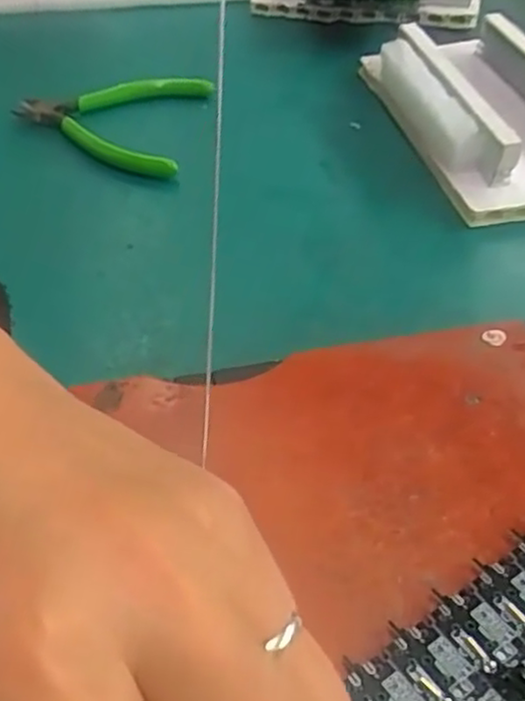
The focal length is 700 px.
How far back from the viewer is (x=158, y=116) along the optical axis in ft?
1.464

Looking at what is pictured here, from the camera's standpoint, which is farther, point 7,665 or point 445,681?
point 445,681

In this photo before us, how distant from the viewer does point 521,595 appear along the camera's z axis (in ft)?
0.611

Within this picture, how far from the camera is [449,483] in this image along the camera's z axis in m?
0.216

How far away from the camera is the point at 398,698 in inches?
6.52

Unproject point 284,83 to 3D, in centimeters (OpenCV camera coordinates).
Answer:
(1.2, -16.3, 45.0)

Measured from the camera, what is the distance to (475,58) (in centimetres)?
46.2

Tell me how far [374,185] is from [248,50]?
0.474 ft

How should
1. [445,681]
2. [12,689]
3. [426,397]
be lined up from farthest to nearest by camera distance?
1. [426,397]
2. [445,681]
3. [12,689]

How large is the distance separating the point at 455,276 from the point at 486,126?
8.2 centimetres

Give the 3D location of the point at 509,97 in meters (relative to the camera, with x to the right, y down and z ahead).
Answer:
(0.137, -0.139, 0.417)

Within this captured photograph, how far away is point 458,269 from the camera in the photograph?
0.352 m

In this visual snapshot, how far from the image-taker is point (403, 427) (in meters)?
0.231

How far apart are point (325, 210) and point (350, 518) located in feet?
0.720

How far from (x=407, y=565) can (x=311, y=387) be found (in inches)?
2.78

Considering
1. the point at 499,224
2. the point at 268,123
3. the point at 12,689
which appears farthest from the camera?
the point at 268,123

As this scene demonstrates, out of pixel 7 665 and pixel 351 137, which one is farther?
pixel 351 137

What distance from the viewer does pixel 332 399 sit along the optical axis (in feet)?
0.778

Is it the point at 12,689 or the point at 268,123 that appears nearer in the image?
the point at 12,689

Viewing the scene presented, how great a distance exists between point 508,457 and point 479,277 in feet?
0.462

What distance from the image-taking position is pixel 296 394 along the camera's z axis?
237 millimetres

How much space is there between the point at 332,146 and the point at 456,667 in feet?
1.034

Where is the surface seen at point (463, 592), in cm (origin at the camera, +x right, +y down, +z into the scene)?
(5.4, 6.6, 18.6)
